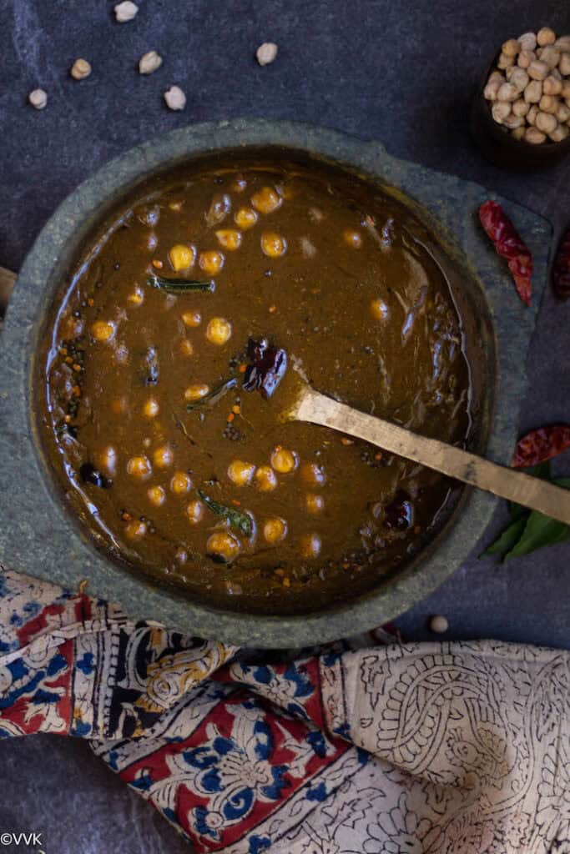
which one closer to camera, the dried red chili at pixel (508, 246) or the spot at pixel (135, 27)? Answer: the dried red chili at pixel (508, 246)
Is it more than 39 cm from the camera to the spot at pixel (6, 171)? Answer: yes
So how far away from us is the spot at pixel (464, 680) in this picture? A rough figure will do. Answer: approximately 63 cm
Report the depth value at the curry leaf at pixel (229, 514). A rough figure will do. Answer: approximately 55 cm
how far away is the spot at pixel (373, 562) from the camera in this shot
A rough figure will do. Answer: approximately 56 cm
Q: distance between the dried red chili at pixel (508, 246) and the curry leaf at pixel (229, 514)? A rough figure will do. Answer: approximately 17 cm
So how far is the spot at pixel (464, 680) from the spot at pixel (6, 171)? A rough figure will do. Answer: approximately 34 cm
